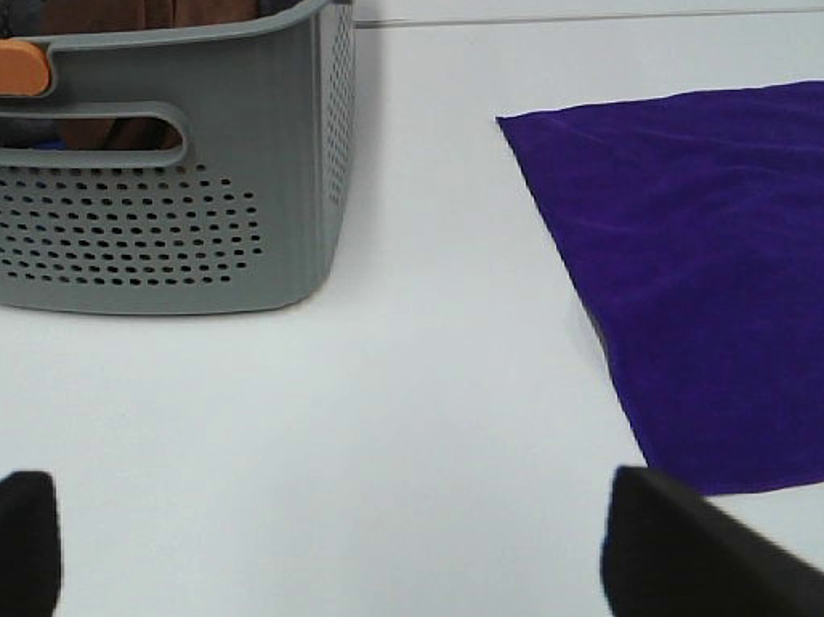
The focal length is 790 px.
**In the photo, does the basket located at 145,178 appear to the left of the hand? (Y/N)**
Y

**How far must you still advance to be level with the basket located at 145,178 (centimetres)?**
roughly 28.5 cm

